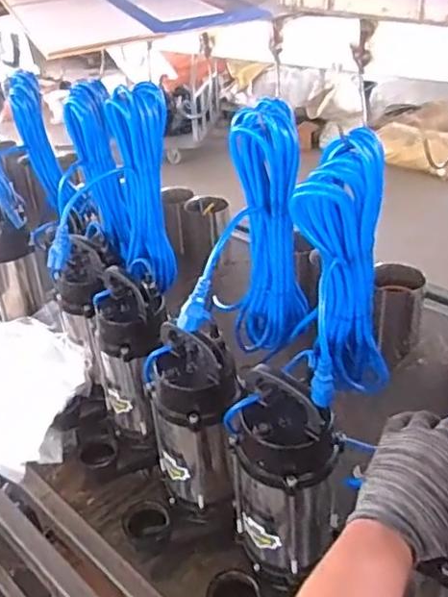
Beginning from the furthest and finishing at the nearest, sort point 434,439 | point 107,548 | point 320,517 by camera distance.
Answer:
point 107,548, point 320,517, point 434,439

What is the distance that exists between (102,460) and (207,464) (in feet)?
0.696

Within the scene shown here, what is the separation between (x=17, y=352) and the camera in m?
1.256

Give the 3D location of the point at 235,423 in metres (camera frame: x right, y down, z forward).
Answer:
(0.010, 0.160, 0.821)

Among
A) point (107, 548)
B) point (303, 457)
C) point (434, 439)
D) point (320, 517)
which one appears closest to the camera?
point (434, 439)

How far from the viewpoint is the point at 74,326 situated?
3.746ft

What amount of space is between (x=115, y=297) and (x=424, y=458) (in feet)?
1.882

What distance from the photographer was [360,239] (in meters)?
0.725

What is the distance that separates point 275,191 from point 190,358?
0.273m

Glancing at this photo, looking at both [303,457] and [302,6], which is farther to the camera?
[303,457]

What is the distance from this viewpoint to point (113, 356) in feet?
3.332

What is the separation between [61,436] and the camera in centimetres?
119.9

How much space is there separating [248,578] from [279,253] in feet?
1.444

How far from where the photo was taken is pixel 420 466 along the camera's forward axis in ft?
2.069

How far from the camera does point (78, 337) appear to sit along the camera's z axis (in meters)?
1.147

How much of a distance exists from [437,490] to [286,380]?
0.214 m

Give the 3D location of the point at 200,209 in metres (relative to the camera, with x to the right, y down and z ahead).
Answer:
(-0.074, -0.254, 1.742)

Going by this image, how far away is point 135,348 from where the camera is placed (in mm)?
975

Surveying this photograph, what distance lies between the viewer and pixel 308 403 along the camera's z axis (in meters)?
0.748

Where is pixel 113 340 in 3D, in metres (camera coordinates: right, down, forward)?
(-0.182, 0.066, 0.996)

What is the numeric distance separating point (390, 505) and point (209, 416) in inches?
11.79
